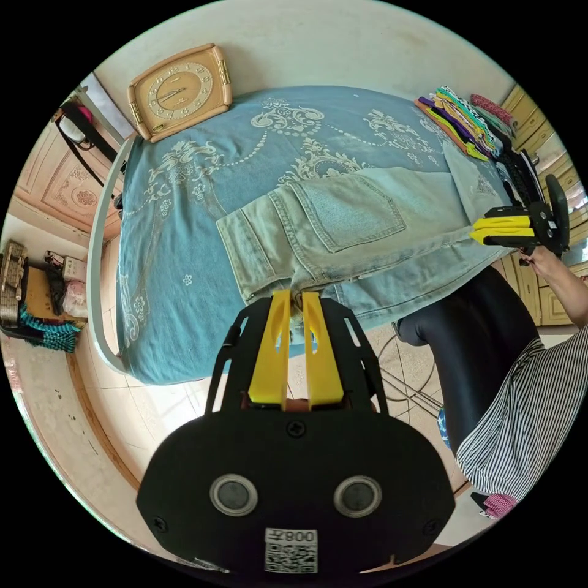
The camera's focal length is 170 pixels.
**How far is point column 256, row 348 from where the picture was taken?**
7.9 centimeters

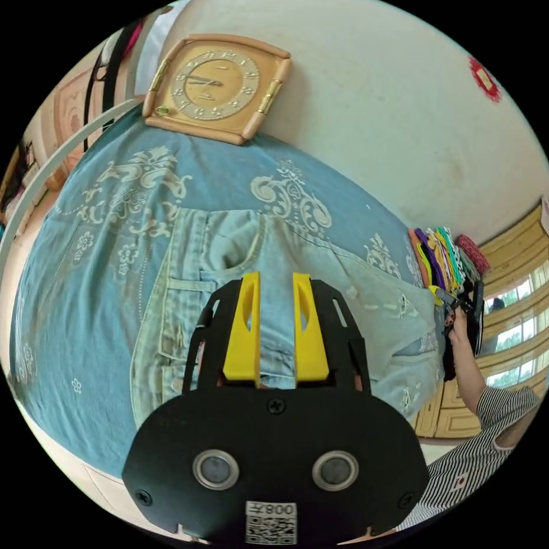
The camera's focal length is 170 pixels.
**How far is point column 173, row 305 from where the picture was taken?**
19.7 centimeters

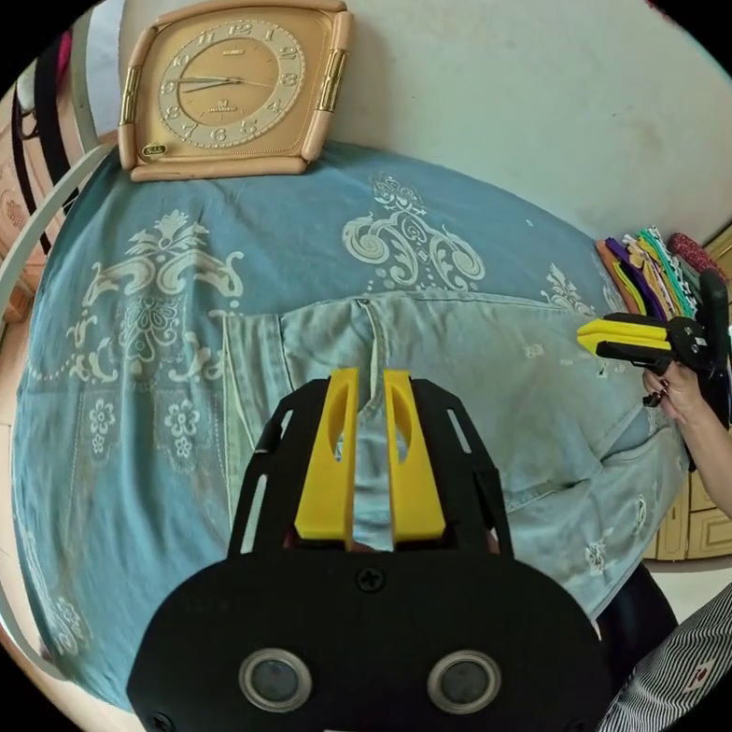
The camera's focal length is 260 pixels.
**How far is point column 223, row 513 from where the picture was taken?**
18.3 centimeters

